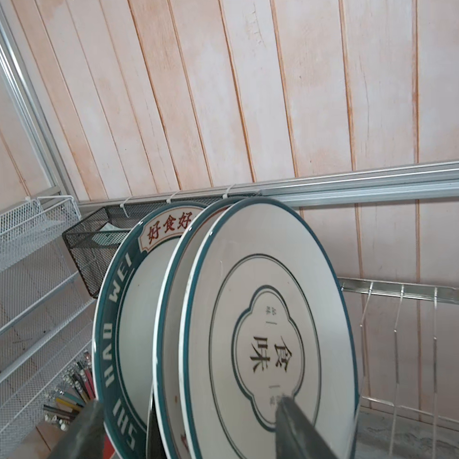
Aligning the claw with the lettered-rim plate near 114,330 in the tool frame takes 45 millimetres to the left and 54 millimetres down.
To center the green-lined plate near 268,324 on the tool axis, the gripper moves 59 millimetres to the right and 69 millimetres down.
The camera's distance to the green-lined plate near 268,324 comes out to 227 millimetres.
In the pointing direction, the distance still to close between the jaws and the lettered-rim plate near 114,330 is 94 millimetres.
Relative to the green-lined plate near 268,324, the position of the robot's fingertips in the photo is lower.
